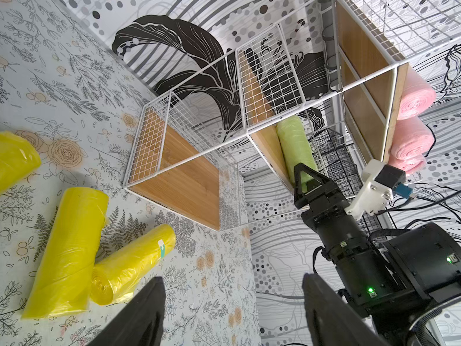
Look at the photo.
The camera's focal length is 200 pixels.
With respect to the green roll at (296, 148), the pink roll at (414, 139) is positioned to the right in the frame.
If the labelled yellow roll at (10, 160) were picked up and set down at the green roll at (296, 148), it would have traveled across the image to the right.
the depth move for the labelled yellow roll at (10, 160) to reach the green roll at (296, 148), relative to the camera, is farther
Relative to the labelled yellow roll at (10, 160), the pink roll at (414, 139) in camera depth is farther.
